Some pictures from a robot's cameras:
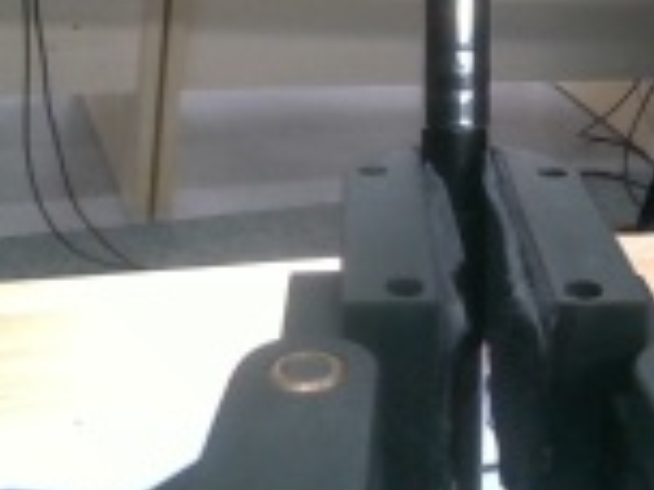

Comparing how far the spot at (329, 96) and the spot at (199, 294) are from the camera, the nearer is the spot at (199, 294).
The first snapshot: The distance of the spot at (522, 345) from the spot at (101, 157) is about 173 cm.
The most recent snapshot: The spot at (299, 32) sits 153 cm from the camera.
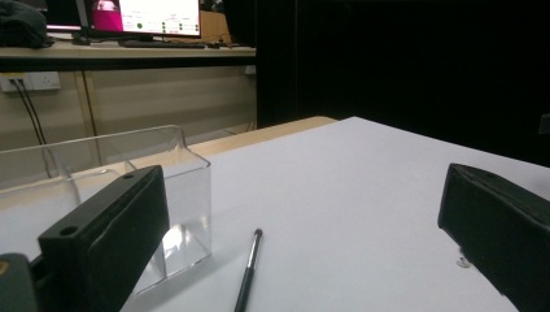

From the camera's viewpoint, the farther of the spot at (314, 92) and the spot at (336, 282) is the spot at (314, 92).
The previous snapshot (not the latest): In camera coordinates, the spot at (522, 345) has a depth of 8 cm.
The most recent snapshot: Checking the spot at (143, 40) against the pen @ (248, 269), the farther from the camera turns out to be the spot at (143, 40).
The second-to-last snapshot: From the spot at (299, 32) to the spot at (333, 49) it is 7 cm.
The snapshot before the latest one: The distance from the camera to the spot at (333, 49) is 158 cm.
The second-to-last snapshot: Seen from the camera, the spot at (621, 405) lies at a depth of 8 cm.
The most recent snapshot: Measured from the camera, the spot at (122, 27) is 155 cm away.
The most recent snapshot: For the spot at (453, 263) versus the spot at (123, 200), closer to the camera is the spot at (123, 200).
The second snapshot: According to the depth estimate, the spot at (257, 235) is 26 cm from the camera.
